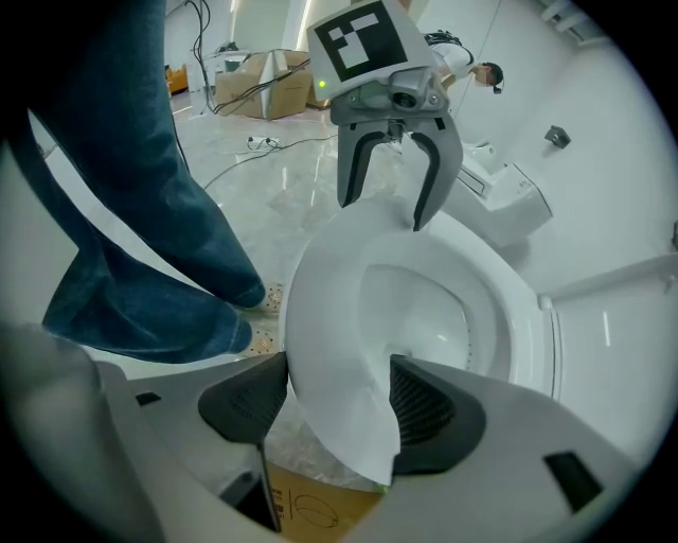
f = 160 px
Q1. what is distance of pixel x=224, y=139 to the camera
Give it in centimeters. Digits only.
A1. 84.7

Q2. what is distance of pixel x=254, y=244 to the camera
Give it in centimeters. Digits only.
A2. 58.8

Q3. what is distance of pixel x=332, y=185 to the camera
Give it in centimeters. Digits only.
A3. 84.3

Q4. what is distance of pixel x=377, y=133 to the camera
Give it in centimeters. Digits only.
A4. 11.5

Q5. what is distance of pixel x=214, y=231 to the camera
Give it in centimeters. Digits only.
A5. 26.6

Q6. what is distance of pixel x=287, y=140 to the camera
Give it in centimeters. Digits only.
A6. 97.0

